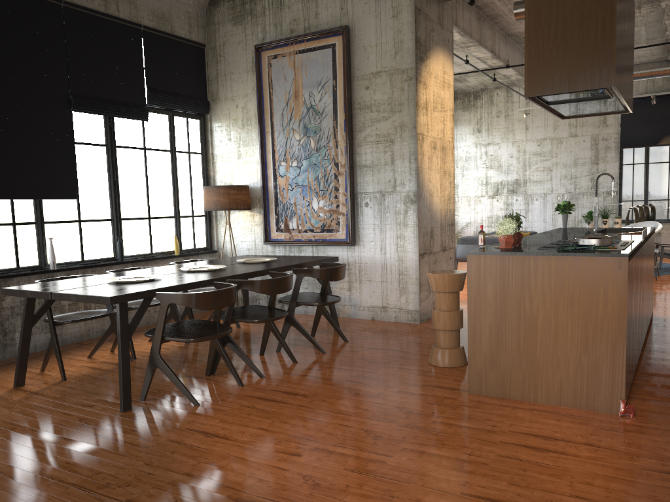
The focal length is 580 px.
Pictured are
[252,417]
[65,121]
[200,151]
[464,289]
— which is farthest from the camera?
[464,289]

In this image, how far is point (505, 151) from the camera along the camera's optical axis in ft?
59.8

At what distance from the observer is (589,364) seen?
458 centimetres

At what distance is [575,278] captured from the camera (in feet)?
15.0

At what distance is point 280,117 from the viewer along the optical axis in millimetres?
8939

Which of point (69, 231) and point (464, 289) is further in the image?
point (464, 289)

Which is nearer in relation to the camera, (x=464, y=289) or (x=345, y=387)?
(x=345, y=387)

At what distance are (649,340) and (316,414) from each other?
14.4ft

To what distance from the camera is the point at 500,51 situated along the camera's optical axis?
1224 cm

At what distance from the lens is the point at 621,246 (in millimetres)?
4941

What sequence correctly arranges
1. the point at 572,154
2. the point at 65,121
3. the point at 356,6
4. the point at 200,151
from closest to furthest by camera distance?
the point at 65,121
the point at 356,6
the point at 200,151
the point at 572,154

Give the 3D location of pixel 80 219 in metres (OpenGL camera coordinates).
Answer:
(-3.42, 0.67, -7.79)

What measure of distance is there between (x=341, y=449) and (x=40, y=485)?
6.36 feet

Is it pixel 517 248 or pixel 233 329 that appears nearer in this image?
pixel 517 248

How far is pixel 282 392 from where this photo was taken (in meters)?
5.32

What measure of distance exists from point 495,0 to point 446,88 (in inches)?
115

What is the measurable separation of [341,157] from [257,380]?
12.9 ft

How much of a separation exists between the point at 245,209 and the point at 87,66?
9.55 ft

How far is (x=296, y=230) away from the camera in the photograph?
29.6 feet

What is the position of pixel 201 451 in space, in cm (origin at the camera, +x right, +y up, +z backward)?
(-94, -128, -408)

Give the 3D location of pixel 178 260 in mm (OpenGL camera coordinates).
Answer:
(-2486, 146, -9200)

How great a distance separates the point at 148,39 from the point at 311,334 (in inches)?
198

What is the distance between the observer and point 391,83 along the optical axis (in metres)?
7.99
